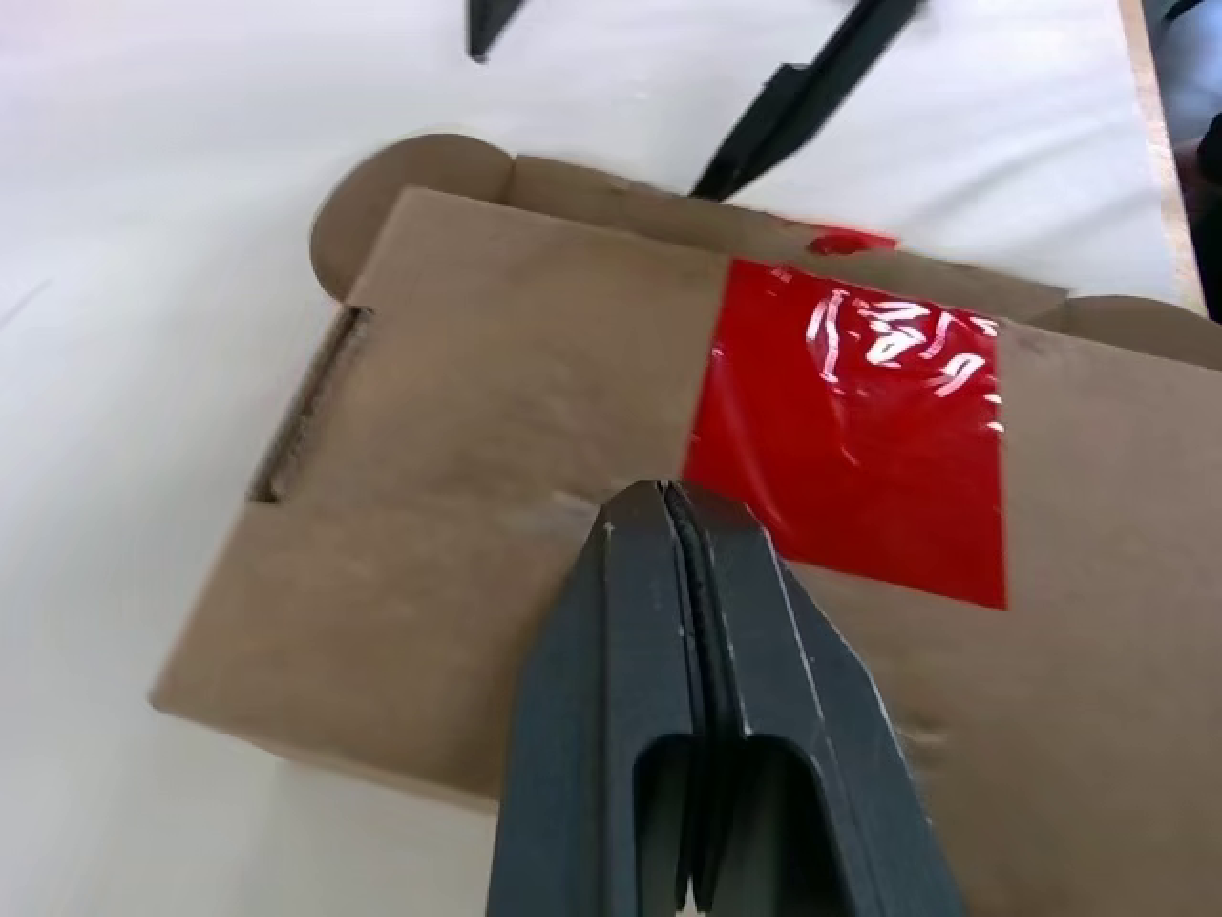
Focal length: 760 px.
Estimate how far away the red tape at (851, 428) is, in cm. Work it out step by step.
Physical span ≈ 4.4 cm
Edges: (702, 394), (1000, 463)
Span in pixels = √((1000 − 702)² + (463 − 394)²) = 306 px
Depth = focal length × physical span / span in pixels = 760 × 4.4 / 306 = 10.9 cm
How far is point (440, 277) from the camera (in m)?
0.121
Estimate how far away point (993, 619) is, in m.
0.098
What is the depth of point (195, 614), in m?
0.092
